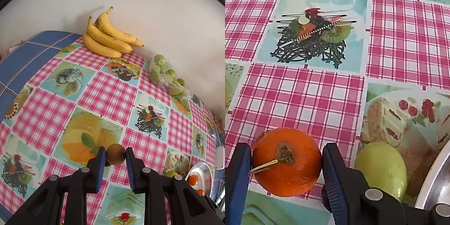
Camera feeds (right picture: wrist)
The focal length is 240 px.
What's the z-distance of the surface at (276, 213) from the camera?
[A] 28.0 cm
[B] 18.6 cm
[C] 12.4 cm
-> B
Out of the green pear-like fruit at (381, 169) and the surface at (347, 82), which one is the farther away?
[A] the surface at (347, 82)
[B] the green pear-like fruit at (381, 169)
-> A
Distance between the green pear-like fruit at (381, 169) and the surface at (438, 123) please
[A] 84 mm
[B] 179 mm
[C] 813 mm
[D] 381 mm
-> A
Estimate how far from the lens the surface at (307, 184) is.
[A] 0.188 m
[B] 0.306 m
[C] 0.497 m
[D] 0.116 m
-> D
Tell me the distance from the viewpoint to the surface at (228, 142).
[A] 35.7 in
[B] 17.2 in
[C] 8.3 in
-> C
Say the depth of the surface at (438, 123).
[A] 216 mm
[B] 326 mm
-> A
